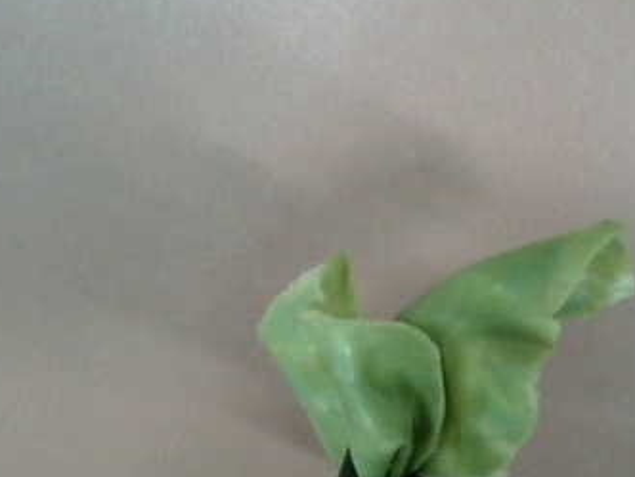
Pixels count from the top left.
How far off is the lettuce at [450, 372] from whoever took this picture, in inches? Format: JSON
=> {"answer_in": 5.0}
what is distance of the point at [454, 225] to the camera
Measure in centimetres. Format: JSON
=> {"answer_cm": 20.8}
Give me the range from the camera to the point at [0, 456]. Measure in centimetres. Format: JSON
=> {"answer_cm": 25.6}
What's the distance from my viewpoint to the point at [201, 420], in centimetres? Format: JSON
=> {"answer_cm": 23.7}
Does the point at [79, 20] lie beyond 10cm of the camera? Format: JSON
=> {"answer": true}
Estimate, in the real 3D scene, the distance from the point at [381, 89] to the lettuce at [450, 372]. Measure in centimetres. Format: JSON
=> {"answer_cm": 10.1}
